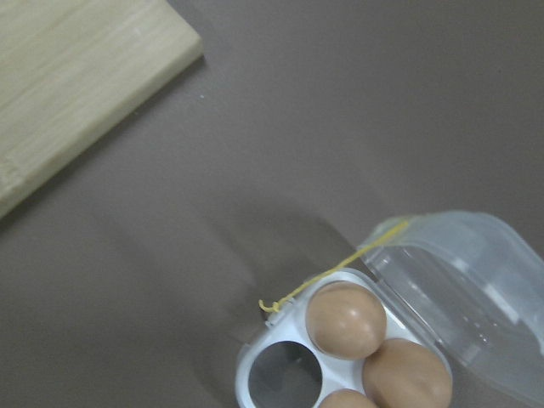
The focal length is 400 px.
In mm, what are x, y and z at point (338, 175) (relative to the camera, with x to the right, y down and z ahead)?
(46, -22, 276)

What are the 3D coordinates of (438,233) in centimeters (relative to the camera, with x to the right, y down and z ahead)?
(6.1, 1.0, 14.6)

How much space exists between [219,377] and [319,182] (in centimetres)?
14.1

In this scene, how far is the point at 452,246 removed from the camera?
0.14 metres

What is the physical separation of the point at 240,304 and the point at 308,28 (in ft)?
0.67

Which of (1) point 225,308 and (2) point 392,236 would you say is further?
(1) point 225,308

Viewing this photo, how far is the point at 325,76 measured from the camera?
287 mm

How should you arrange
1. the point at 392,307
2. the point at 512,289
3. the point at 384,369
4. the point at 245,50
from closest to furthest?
the point at 512,289 < the point at 384,369 < the point at 392,307 < the point at 245,50

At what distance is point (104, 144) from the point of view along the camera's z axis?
254 mm

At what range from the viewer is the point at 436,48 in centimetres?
30.6

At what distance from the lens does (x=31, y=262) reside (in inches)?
9.30

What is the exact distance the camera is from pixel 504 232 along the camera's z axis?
14.2 cm

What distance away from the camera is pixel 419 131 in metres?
0.29

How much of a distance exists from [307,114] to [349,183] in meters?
0.06

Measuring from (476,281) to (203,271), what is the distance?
165mm

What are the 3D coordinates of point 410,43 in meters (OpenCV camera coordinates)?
(0.105, -0.125, 0.303)

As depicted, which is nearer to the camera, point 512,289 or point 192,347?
point 512,289

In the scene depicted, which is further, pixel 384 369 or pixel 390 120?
pixel 390 120

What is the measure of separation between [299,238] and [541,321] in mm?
149

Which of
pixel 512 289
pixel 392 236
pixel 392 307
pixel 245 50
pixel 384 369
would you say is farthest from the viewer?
pixel 245 50

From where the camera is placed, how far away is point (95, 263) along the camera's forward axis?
0.24 metres

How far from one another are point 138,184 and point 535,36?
334mm

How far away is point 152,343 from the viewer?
24.0 cm
